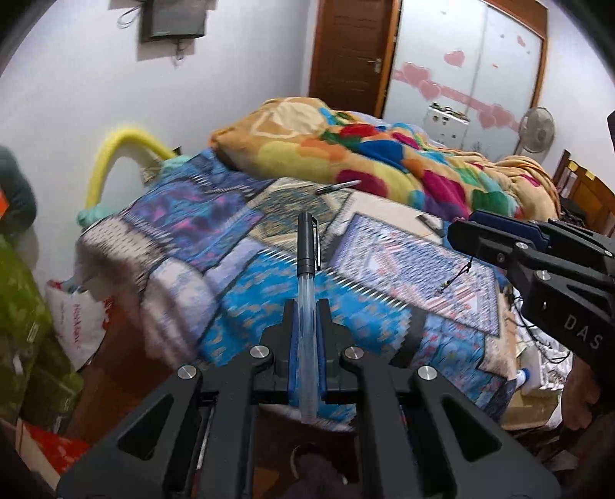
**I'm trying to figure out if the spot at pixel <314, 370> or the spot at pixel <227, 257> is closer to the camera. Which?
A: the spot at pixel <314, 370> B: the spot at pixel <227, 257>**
A: the spot at pixel <314, 370>

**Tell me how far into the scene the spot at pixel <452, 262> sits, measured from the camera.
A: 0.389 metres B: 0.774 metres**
A: 0.389 metres

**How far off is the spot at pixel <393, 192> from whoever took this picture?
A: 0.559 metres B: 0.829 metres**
A: 0.559 metres

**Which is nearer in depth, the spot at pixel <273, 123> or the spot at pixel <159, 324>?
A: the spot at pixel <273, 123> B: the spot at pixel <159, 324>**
B: the spot at pixel <159, 324>

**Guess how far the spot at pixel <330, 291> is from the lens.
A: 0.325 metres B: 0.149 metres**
A: 0.325 metres

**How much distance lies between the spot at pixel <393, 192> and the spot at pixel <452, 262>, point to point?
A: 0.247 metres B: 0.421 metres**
A: 0.247 metres

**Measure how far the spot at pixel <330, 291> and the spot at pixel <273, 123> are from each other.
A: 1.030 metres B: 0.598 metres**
B: 0.598 metres

